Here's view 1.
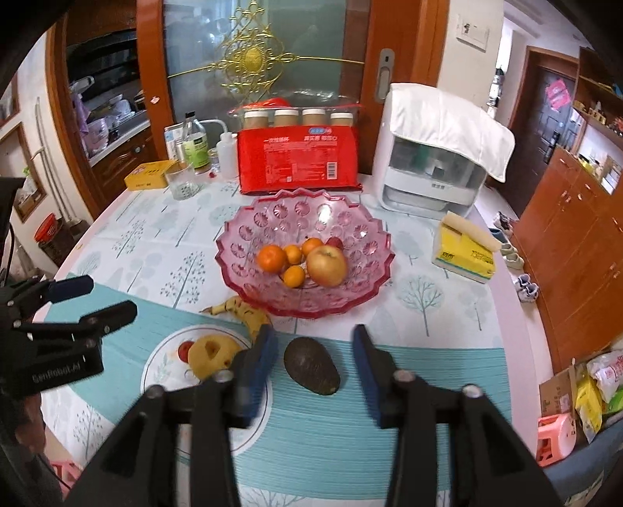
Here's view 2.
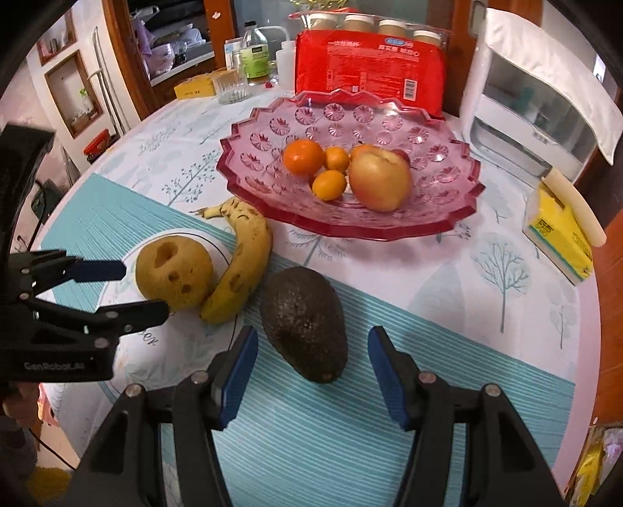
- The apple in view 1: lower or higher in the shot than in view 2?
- lower
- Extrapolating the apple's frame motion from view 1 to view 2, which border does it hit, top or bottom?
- top
